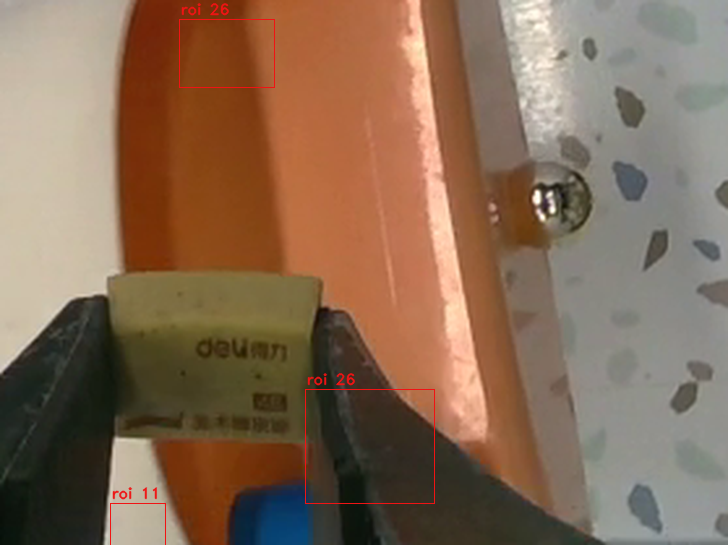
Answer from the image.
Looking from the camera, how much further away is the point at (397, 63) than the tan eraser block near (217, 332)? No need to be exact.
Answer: 16 cm
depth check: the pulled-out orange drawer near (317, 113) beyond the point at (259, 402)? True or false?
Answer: true
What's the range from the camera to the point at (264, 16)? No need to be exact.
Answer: 31 cm
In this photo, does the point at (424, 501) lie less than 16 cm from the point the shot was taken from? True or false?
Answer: true
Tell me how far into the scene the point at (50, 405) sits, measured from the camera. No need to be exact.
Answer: 10 cm
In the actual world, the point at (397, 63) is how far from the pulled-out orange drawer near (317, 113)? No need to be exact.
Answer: 3 cm
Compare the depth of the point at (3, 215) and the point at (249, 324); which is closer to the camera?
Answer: the point at (249, 324)
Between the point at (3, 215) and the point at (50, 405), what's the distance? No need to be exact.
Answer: 16 cm
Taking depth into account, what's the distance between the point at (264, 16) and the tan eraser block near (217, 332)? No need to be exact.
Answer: 20 cm
